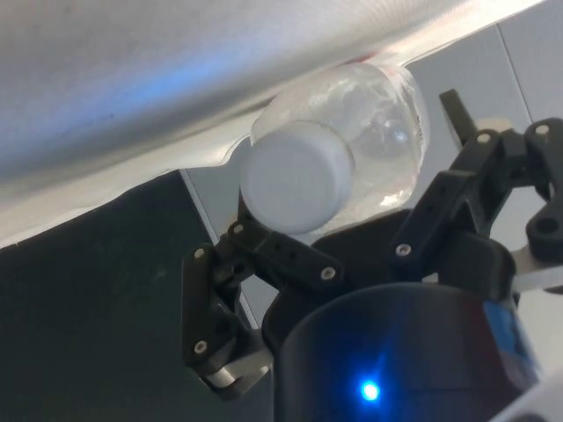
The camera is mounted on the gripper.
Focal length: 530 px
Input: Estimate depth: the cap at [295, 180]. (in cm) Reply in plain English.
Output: Maybe 15.1 centimetres.
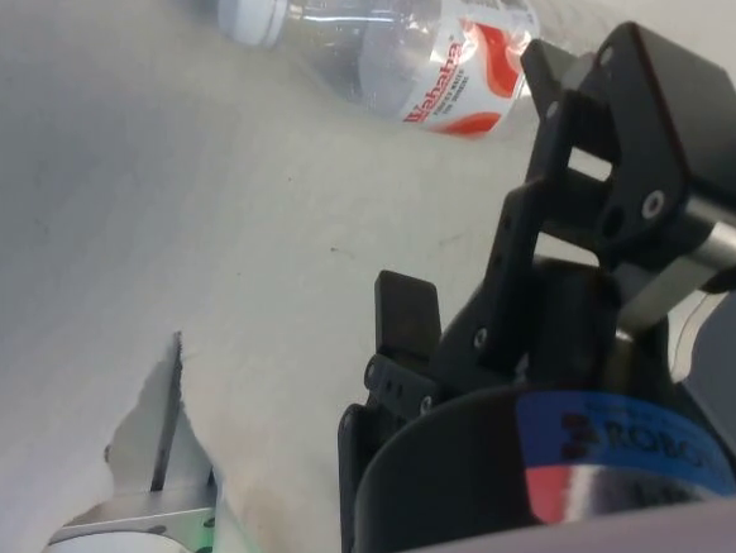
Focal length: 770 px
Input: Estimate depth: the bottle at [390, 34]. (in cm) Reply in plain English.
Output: Maybe 30.5 centimetres.
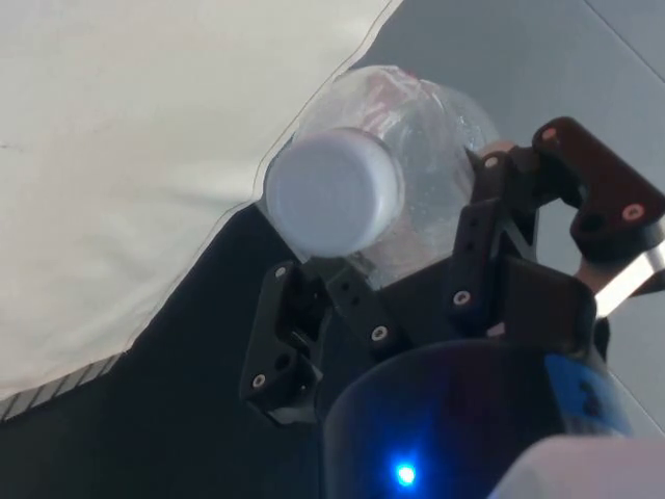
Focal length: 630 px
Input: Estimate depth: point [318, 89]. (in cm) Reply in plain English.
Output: Maybe 66.1 centimetres.
